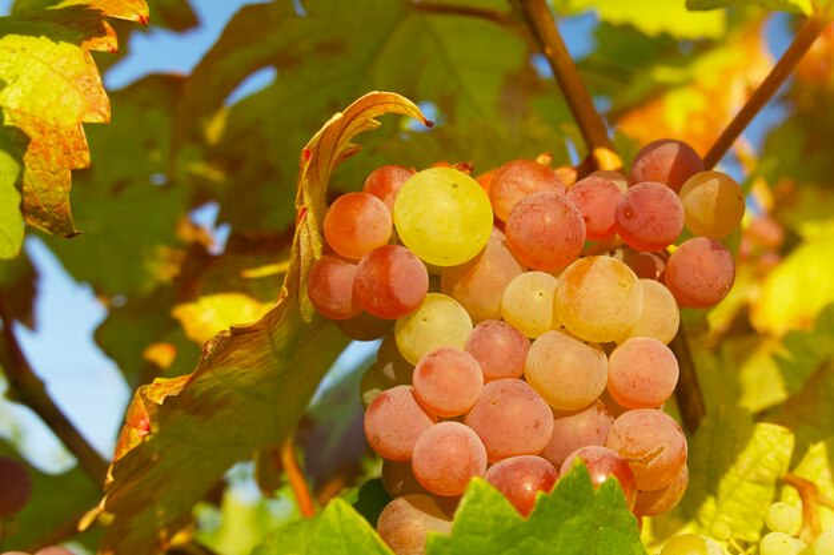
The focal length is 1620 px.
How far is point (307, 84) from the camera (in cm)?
44.0
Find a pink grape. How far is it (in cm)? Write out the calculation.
Position in the image: (448, 458)
Opposite edges: (421, 483), (474, 433)
Apparent span = √((474 − 421)² + (483 − 433)²) = 73 px
Actual span ≈ 1.3 cm
Distance = focal length × actual span / apparent span = 1620 × 1.3 / 73 = 28.8 cm
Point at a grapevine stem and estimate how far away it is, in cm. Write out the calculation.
Position in the image: (766, 88)
Opposite edges: (705, 167), (822, 17)
Apparent span = √((822 − 705)² + (167 − 17)²) = 190 px
Actual span ≈ 4.2 cm
Distance = focal length × actual span / apparent span = 1620 × 4.2 / 190 = 35.8 cm
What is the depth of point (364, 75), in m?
0.452
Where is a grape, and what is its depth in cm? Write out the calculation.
Position in the image: (442, 216)
Opposite edges: (408, 180), (478, 252)
Apparent span = √((478 − 408)² + (252 − 180)²) = 100 px
Actual span ≈ 1.8 cm
Distance = focal length × actual span / apparent span = 1620 × 1.8 / 100 = 29.2 cm
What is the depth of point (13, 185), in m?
0.313
